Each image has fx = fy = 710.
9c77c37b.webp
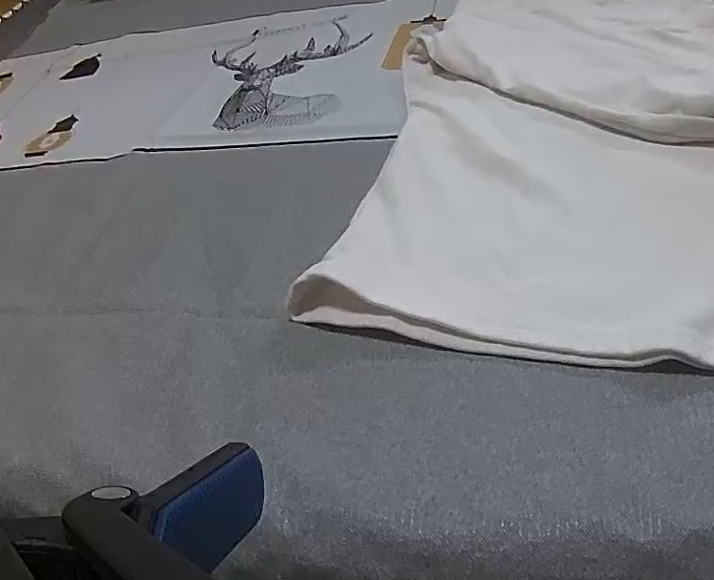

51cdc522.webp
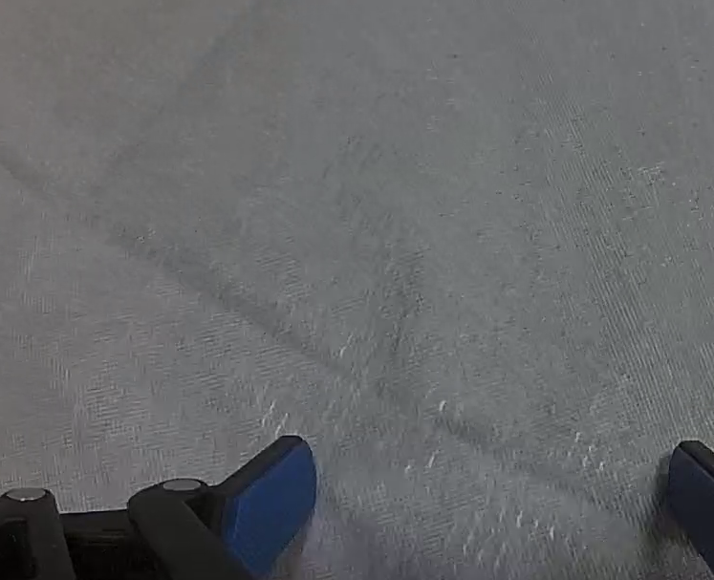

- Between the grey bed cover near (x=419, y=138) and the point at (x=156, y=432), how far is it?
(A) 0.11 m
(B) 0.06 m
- A
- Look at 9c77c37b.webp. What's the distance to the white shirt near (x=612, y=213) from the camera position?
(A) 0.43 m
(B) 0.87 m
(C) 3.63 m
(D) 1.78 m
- A
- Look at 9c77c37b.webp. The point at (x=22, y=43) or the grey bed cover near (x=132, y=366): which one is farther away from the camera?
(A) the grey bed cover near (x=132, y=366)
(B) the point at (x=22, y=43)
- B
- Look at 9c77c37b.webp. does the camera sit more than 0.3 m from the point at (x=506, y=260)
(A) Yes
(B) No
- A
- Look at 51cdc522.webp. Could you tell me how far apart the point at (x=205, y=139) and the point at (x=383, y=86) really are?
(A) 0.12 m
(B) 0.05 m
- B
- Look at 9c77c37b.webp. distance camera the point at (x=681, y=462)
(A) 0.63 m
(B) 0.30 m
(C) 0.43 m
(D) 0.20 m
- B
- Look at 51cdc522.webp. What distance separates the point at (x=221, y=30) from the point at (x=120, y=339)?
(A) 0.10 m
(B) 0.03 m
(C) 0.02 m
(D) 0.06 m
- A
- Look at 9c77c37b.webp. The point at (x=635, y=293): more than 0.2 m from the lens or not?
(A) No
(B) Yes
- B
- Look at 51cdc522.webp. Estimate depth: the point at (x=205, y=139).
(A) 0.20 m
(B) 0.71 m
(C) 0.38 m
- A
